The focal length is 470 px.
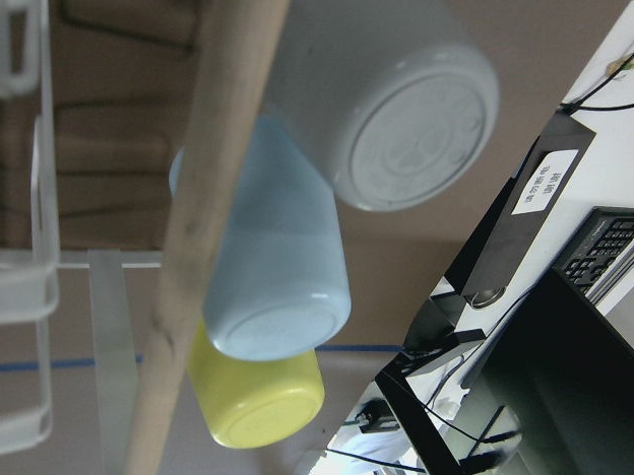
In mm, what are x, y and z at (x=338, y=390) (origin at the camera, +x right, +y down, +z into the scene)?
(26, 185, 569)

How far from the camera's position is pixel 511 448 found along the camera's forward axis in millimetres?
568

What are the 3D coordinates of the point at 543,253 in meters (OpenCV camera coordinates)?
(0.354, 0.025, 0.737)

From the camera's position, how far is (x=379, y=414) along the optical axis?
2.699ft

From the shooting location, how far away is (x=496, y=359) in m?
0.58

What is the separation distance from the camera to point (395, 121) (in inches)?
5.17

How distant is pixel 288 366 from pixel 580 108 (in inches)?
19.54

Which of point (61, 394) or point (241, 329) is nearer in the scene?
point (241, 329)

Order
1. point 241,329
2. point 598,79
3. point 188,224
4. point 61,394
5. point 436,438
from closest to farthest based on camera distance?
point 188,224, point 241,329, point 61,394, point 598,79, point 436,438

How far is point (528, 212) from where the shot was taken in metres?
0.53

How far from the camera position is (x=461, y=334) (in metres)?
0.69

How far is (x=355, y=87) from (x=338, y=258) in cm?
7.5

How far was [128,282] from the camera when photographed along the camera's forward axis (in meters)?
0.34

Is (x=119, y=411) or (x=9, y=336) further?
(x=9, y=336)

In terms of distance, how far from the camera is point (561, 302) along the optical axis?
485 mm

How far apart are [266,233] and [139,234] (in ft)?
0.59

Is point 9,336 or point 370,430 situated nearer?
point 9,336

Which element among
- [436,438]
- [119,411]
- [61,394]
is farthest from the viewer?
[436,438]

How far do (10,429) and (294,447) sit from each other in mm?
516

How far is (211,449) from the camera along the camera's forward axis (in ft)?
1.79

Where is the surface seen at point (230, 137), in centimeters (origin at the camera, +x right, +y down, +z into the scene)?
(-1.8, -2.1, 9.9)

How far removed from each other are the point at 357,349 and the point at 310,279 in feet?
1.22

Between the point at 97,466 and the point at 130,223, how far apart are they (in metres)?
0.32
